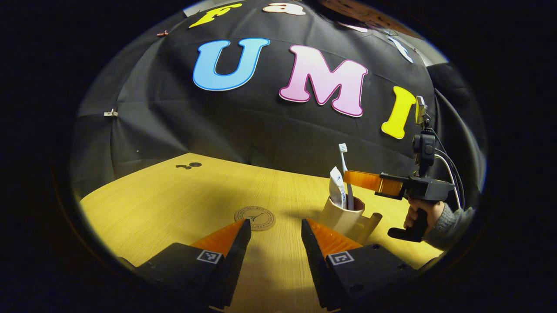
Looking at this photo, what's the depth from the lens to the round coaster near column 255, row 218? About 27.9cm.
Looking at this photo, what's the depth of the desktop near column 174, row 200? About 25.9cm.
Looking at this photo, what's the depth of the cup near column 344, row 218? About 20.5cm.
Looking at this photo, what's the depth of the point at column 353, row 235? About 23.0cm.
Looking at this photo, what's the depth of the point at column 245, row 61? About 40.6cm.
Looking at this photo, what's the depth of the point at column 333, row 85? About 45.6cm.
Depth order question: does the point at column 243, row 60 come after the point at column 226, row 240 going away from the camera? Yes.
